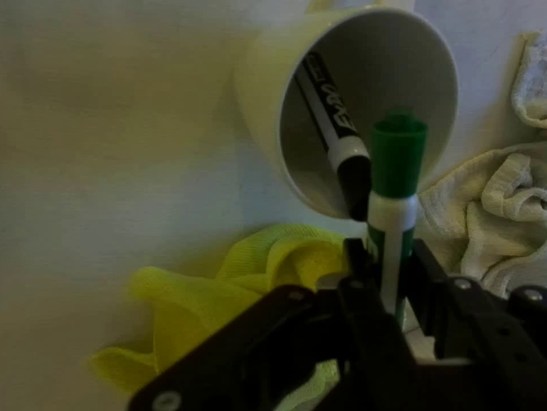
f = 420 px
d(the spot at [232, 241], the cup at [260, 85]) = 13.6 cm
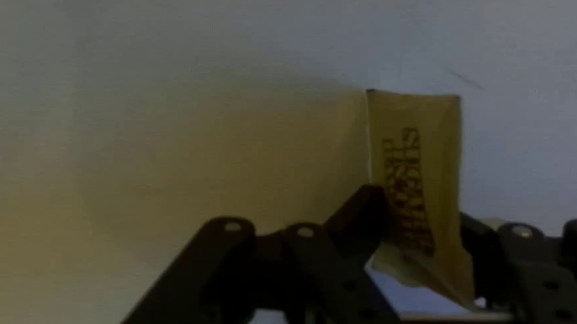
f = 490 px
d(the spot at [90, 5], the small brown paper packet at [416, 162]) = 11.2 cm
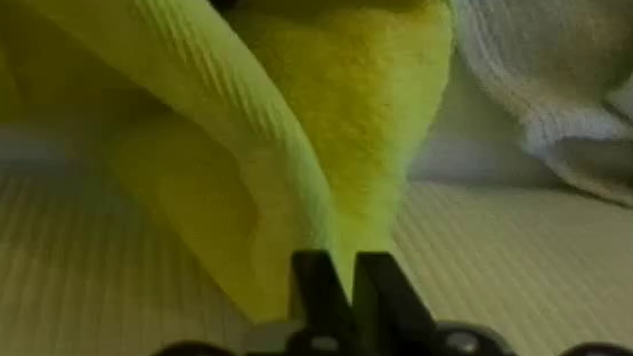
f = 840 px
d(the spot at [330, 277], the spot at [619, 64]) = 26.4 cm
